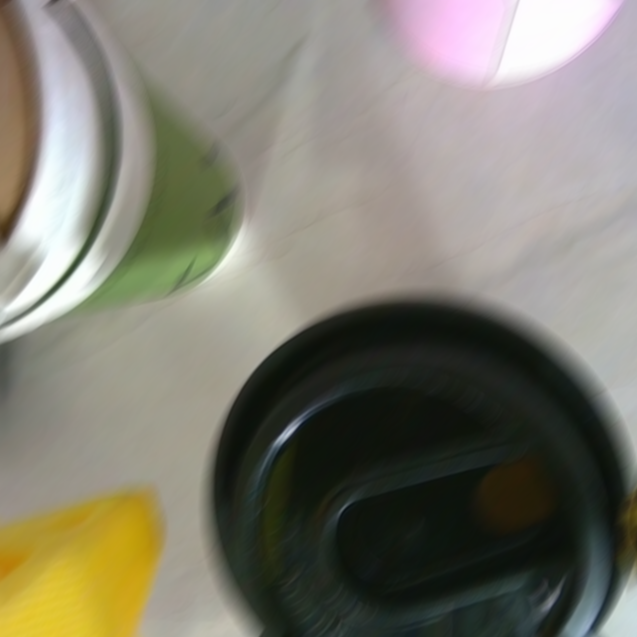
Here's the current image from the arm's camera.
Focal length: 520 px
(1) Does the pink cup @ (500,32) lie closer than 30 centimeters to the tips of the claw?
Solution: Yes.
